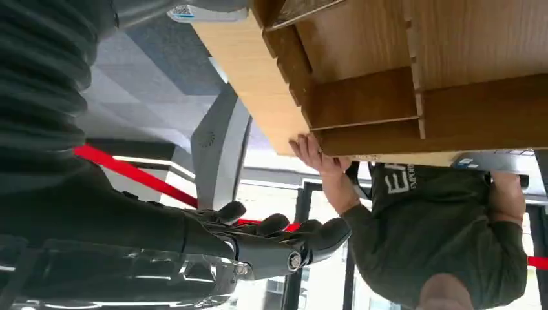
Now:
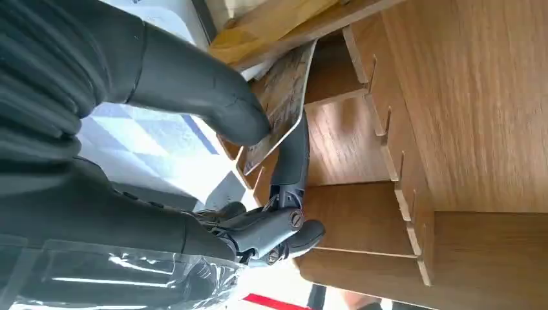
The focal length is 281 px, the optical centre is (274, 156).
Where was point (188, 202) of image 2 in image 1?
[167, 148]
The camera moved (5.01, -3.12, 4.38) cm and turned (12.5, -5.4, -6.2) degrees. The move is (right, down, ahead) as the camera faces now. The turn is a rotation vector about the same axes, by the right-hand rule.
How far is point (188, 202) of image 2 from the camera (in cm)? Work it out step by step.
Match in image 1: (167, 148)
Lens distortion: small
Corrected for the turn = (167, 148) rotated by (-12.5, 5.4, 6.2) degrees = (193, 199)
Parallax in x = 193 − 188 = 5 px, too small to triangulate
Depth by eye ≈ 328.5 cm
